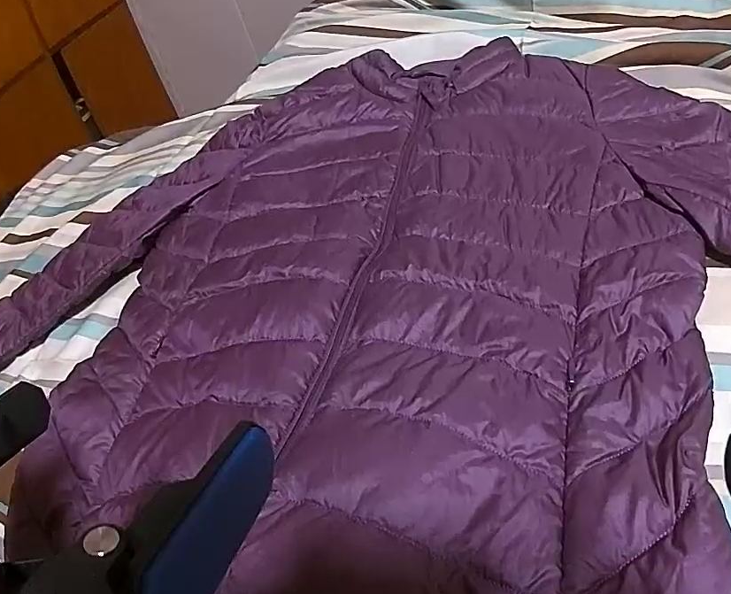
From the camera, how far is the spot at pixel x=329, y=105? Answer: About 53.4 cm.
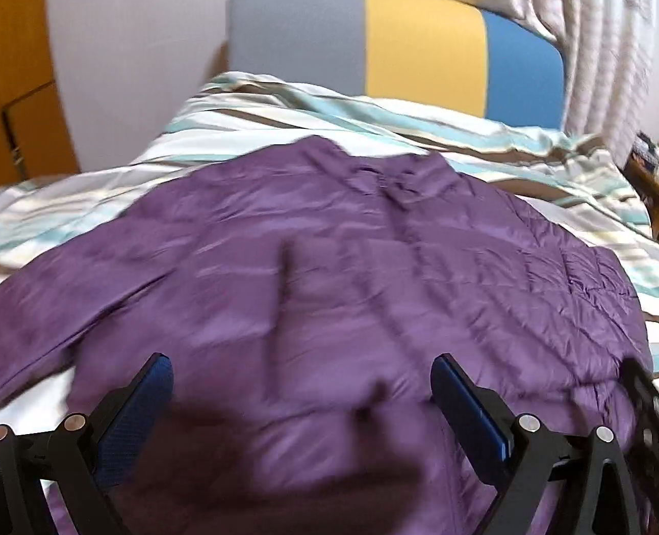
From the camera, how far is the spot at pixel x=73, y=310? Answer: About 15.9 cm.
